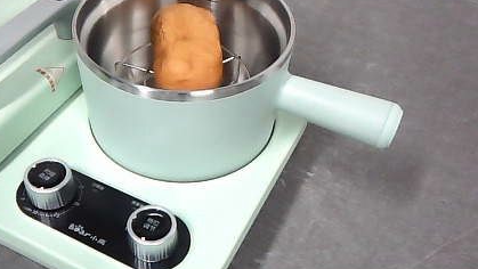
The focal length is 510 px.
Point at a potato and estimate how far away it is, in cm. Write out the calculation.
Location: (187, 45)
Edge pixels: (153, 46), (221, 46)
Size in the image = 221 - 153 = 68 px
Physical size ~ 5.0 cm
Distance = focal length * physical size / size in the image = 510 * 5.0 / 68 = 37.5 cm
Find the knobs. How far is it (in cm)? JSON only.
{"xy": [151, 235], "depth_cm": 33.2}
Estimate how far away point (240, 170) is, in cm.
39.2
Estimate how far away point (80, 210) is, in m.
0.36
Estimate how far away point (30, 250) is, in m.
0.36
